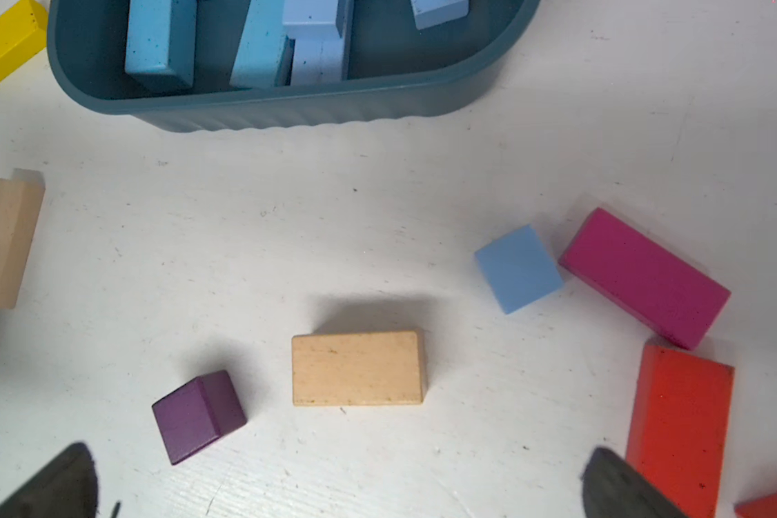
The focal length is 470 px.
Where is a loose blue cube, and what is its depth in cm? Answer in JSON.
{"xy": [517, 270], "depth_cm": 21.6}
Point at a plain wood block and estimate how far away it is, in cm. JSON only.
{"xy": [356, 368], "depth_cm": 21.0}
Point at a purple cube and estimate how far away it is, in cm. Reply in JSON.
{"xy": [199, 415], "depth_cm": 22.2}
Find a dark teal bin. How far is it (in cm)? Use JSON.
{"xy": [515, 35], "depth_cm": 18.4}
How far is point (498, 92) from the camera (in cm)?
24.8
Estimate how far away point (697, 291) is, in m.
0.197
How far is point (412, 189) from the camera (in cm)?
24.9
